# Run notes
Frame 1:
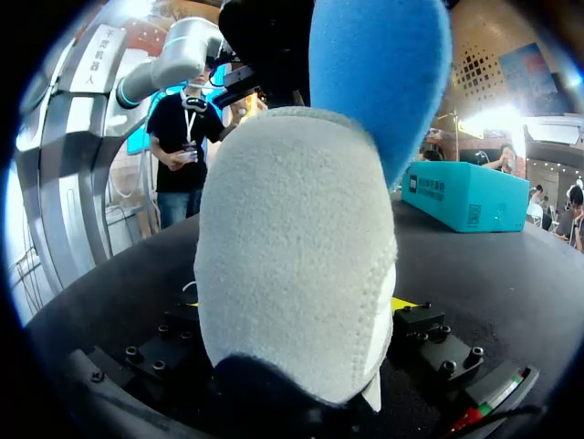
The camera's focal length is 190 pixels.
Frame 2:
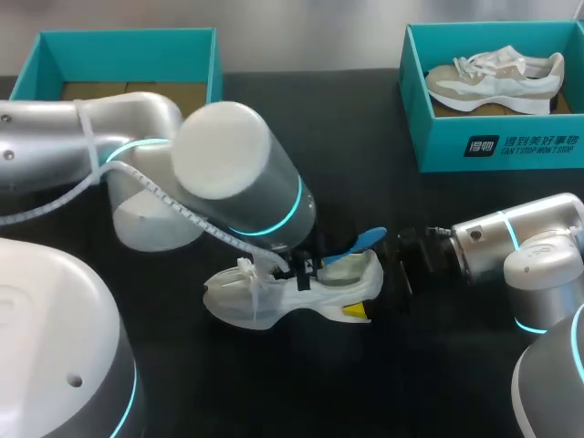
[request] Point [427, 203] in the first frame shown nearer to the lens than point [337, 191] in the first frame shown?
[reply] No
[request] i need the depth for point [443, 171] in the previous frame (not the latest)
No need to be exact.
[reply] About 34cm
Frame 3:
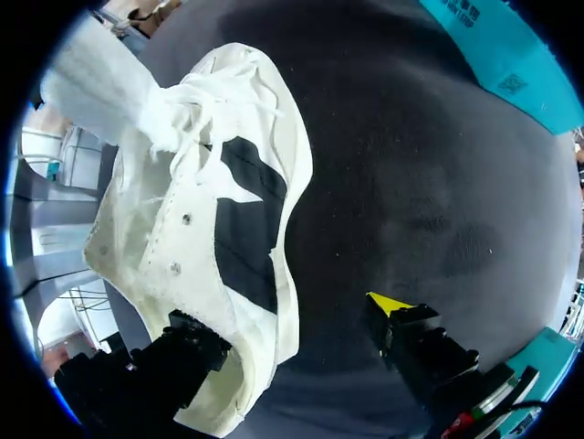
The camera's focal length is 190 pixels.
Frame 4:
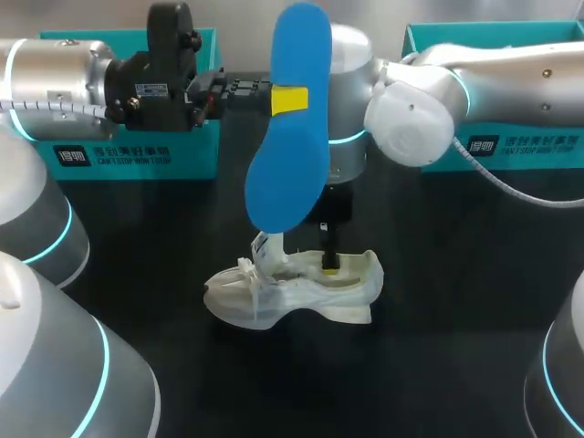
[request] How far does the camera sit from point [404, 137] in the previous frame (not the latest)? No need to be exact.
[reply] About 13cm
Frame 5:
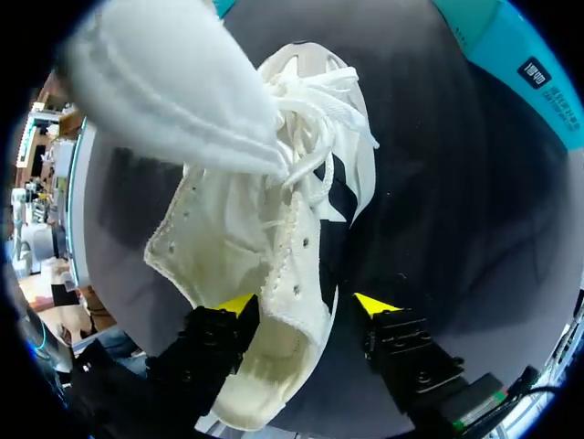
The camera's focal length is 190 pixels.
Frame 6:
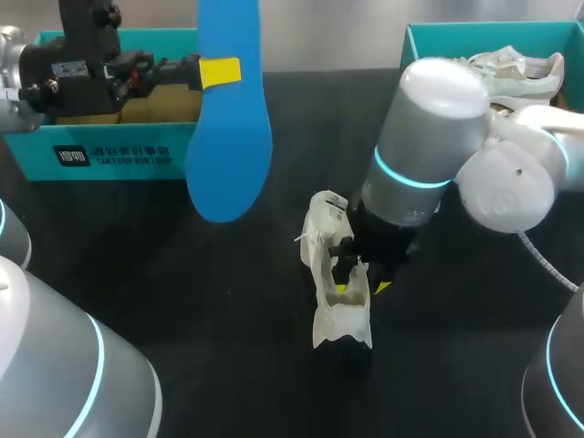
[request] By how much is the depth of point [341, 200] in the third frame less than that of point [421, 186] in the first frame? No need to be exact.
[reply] 31cm
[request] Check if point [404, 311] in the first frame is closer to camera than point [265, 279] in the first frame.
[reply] No
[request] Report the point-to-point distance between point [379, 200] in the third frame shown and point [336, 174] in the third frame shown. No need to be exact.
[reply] About 4cm
